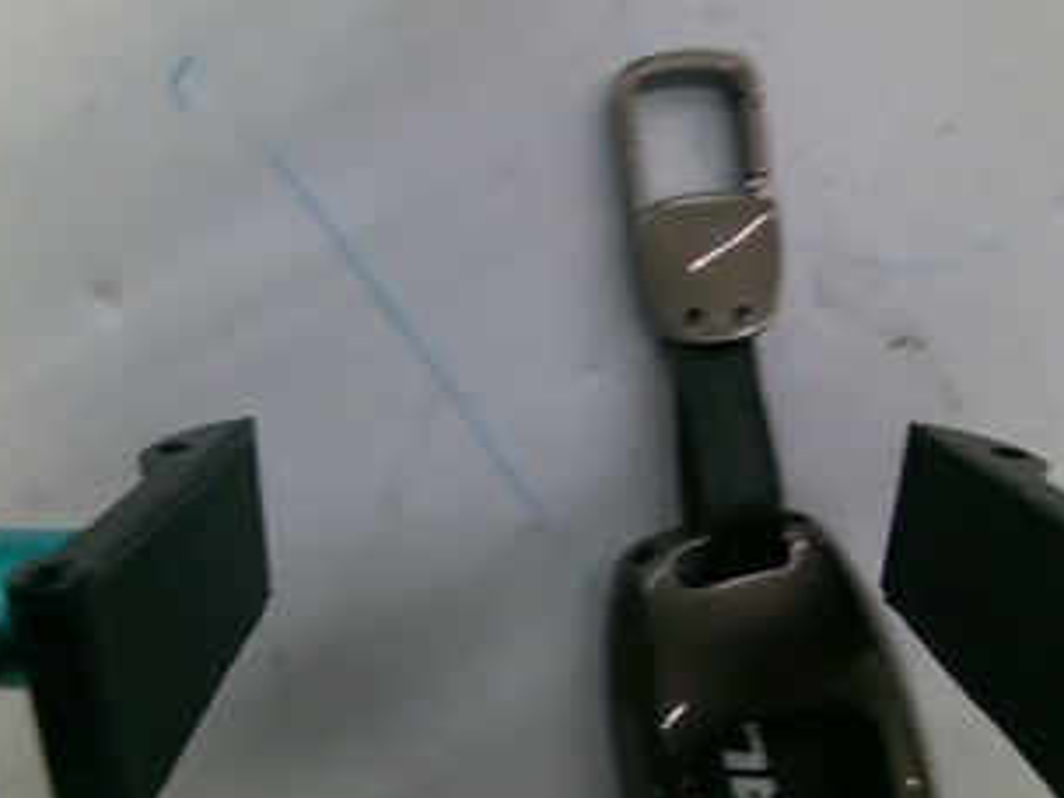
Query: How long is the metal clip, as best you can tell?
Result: 0.043 m.
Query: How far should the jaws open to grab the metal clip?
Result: 0.021 m.
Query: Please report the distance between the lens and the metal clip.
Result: 0.104 m.
